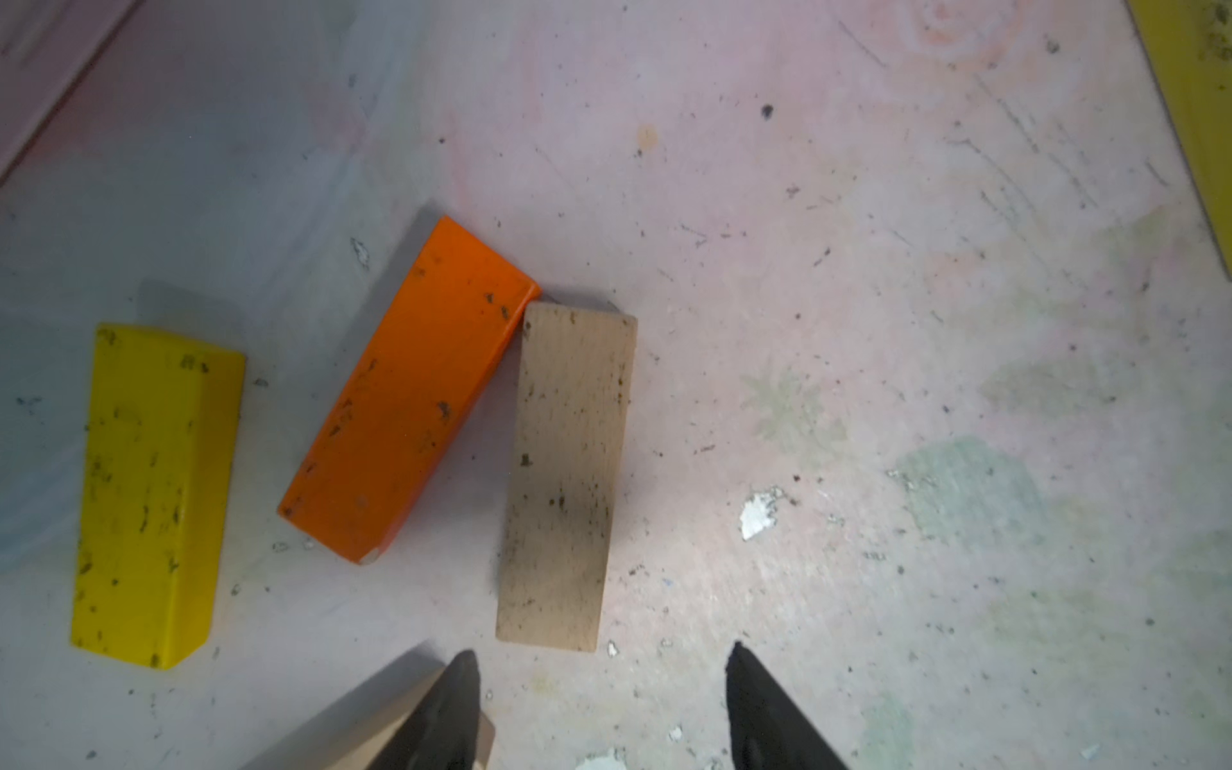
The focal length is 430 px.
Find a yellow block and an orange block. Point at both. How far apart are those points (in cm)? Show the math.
Yellow block: pixel (169, 383), depth ≈ 11.2 cm
Orange block: pixel (425, 367), depth ≈ 11.1 cm
Difference across the image ≈ 6.7 cm
Depth difference = 11.2 - 11.1 = 0.1 cm
Distance = √(difference across the image² + depth difference²) = √(6.7² + 0.1²) = 6.7 cm
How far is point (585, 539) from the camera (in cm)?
11.6
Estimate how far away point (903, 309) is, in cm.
12.0
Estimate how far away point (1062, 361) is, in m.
0.122
